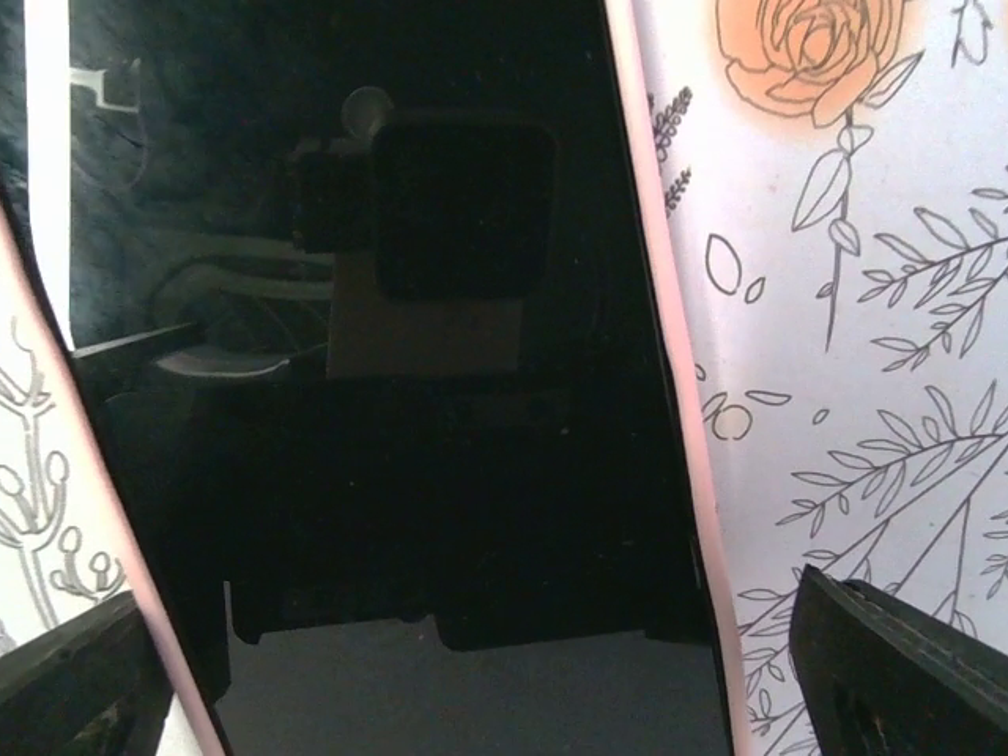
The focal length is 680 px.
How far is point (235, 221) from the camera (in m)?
0.087
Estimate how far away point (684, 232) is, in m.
0.093
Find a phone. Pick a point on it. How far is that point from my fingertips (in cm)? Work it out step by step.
Where the fingertips would meet: at (497, 624), depth ≈ 9.5 cm
Phone: at (370, 311), depth ≈ 9.1 cm
Ahead = object depth − fingertip depth = 9.1 − 9.5 = -0.4 cm
Right of the fingertips ≈ -1.7 cm
Down from the fingertips ≈ -4.4 cm
Distance = √(ahead² + right² + down²) = √((-0.4)² + (-1.7)² + (-4.4)²) = 4.7 cm
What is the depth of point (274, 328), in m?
0.090
